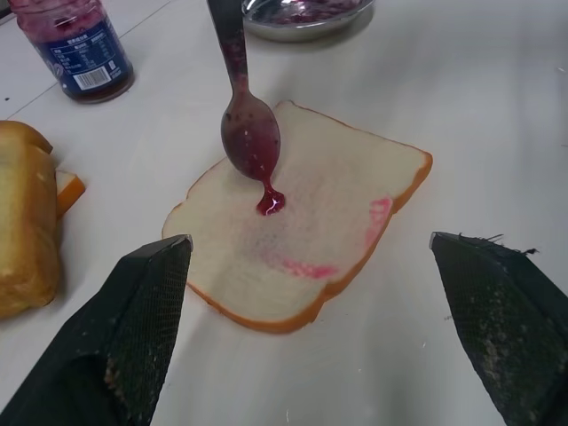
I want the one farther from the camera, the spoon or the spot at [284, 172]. the spot at [284, 172]
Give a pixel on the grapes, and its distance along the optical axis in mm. no grapes in view
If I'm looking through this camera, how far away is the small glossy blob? approximately 183 millimeters
